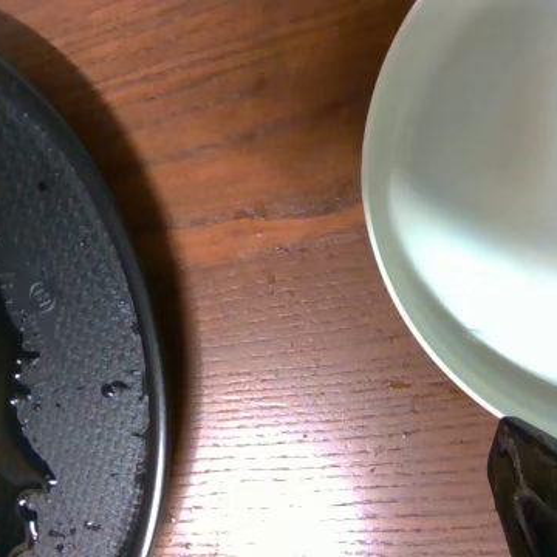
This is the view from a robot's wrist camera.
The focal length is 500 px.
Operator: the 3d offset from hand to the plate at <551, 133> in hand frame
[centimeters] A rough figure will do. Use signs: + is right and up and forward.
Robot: (11, 5, 10)
